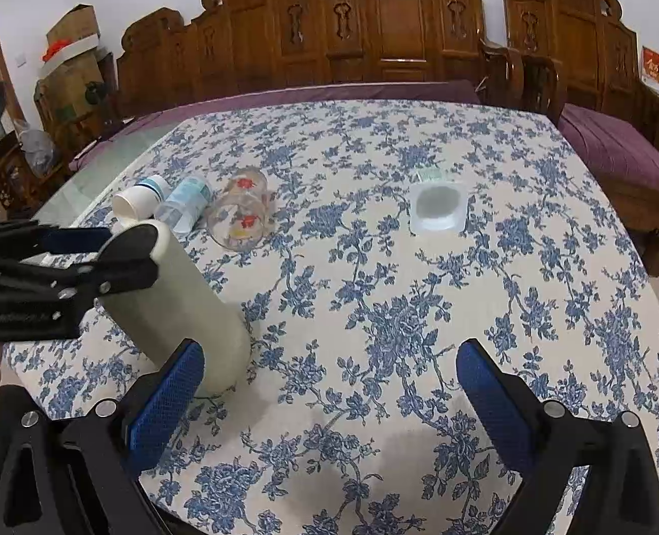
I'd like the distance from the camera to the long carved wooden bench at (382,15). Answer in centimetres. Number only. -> 97.8
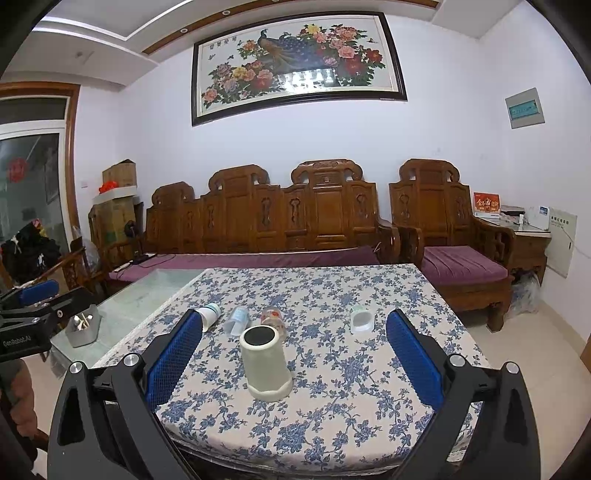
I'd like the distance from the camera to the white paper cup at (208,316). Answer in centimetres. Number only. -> 58.5
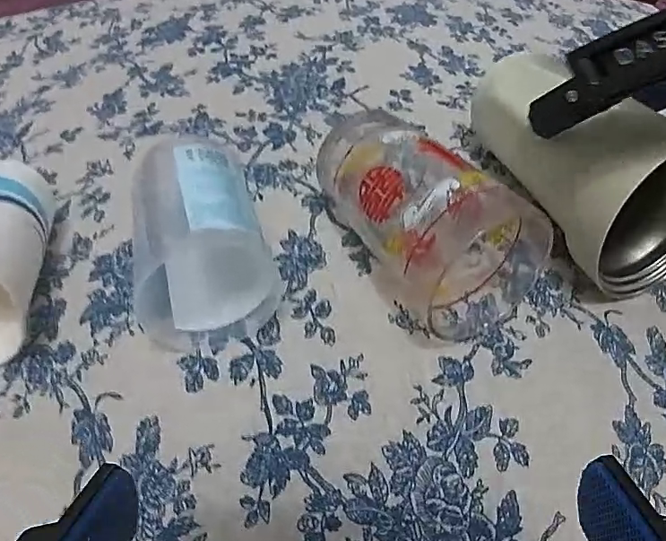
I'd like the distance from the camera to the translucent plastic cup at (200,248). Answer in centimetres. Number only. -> 19.8
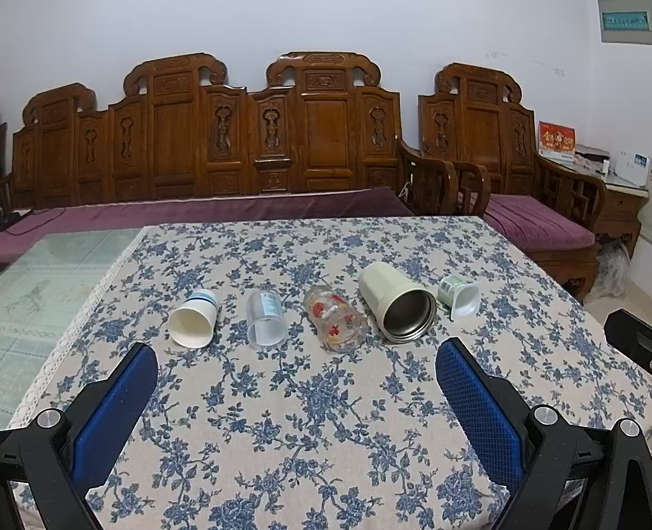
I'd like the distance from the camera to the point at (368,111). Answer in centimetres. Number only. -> 148.5
